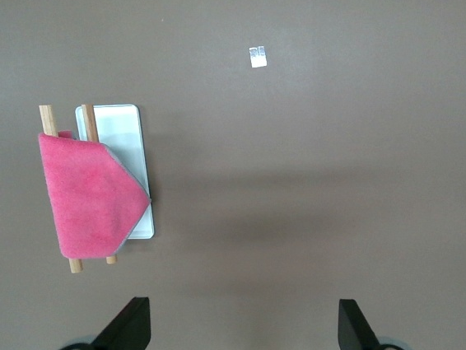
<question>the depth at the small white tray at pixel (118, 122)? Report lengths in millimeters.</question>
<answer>533 mm</answer>
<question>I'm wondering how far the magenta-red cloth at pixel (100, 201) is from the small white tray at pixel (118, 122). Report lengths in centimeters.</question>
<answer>15 cm</answer>
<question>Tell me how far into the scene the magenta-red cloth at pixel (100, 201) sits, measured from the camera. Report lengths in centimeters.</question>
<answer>46 cm</answer>
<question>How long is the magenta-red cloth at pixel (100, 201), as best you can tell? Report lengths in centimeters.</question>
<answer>17 cm</answer>
